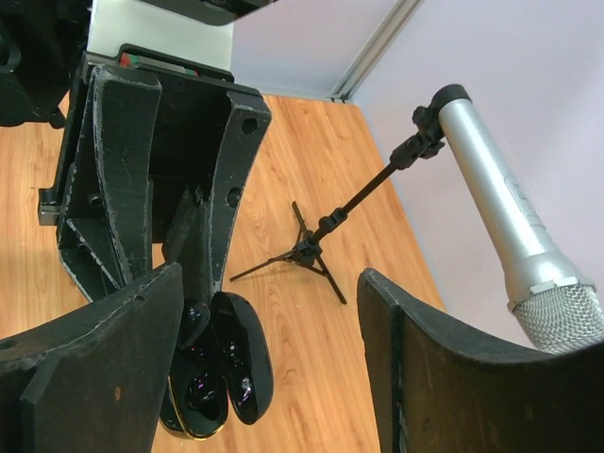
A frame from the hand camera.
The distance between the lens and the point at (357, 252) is 71.2 cm.
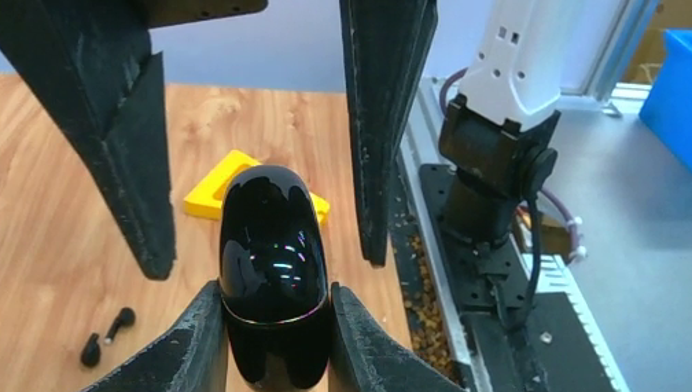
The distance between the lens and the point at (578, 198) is 66.1 cm.
